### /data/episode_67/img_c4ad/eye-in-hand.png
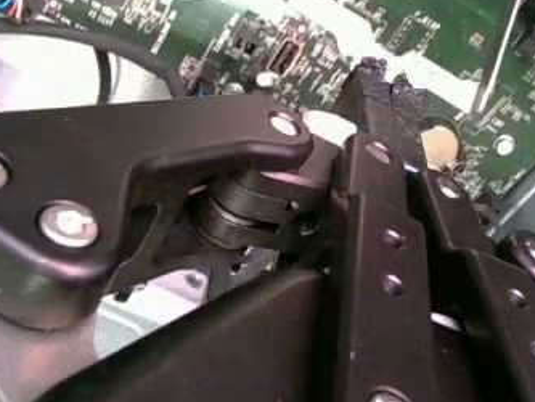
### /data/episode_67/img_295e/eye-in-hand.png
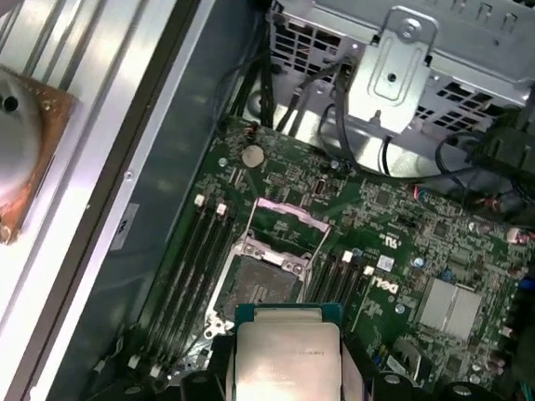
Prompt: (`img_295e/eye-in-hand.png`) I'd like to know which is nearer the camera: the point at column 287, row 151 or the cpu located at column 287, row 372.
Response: The cpu located at column 287, row 372.

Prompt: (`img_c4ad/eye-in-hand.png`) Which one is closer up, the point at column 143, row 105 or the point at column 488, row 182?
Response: The point at column 143, row 105.

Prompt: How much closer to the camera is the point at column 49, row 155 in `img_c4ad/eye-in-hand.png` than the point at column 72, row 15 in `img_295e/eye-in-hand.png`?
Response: 29.0 centimetres.

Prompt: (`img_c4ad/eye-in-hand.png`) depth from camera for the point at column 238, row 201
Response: About 11.2 centimetres.

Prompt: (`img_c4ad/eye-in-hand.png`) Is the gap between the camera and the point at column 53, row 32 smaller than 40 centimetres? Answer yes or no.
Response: Yes.

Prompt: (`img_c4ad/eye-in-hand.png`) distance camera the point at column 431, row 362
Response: About 7.3 centimetres.

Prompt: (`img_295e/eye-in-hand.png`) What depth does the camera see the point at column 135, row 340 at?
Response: About 32.1 centimetres.

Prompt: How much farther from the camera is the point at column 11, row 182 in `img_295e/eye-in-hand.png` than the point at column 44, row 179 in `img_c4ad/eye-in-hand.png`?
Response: 25.6 centimetres.

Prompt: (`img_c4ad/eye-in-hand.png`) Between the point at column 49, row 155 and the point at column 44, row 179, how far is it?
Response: About 0.5 centimetres.

